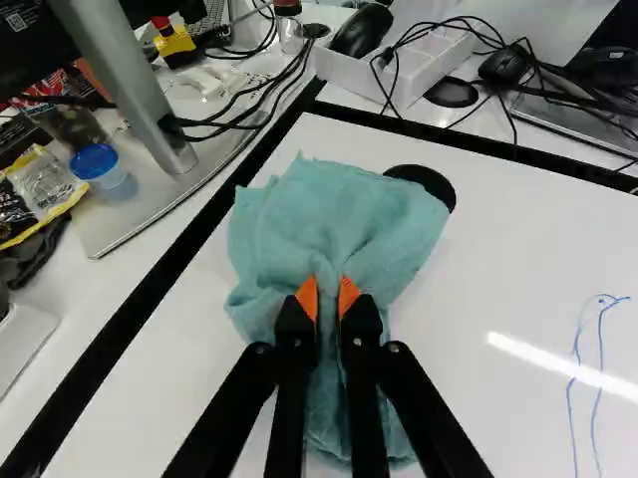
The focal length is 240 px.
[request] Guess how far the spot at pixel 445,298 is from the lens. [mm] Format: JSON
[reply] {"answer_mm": 211}
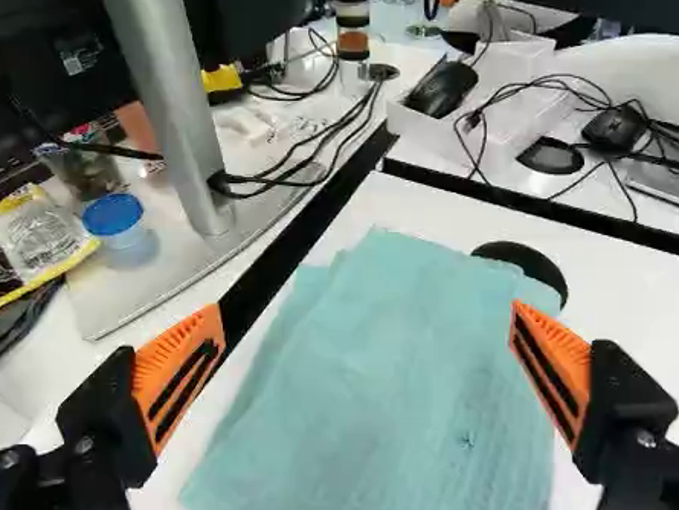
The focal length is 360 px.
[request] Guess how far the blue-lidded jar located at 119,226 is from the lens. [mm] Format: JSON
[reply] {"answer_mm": 399}
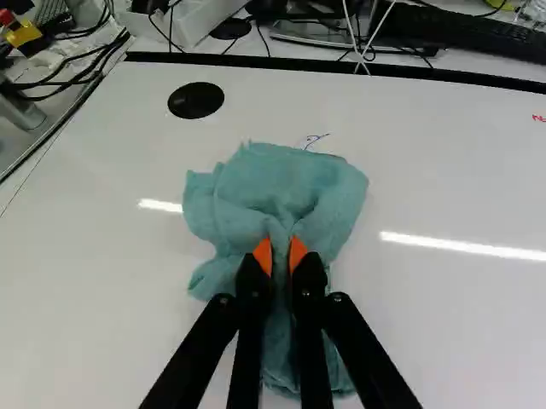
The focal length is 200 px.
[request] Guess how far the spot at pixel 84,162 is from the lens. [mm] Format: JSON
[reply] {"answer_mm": 274}
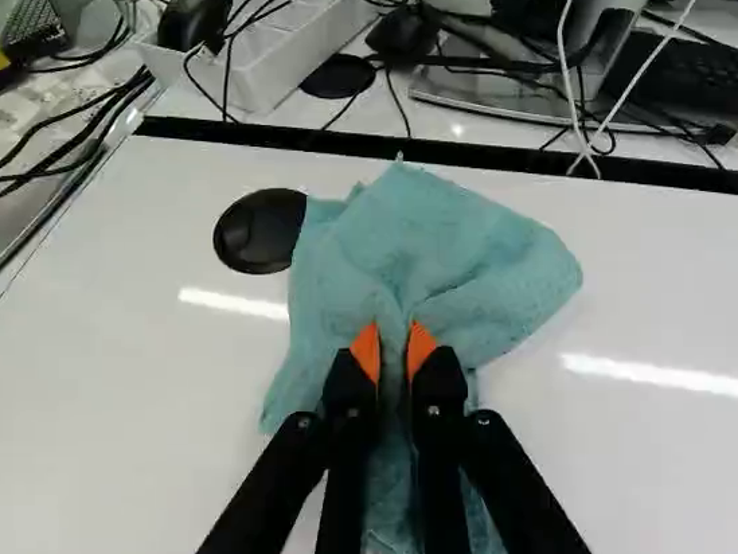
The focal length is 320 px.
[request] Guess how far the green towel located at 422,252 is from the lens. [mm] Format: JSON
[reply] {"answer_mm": 212}
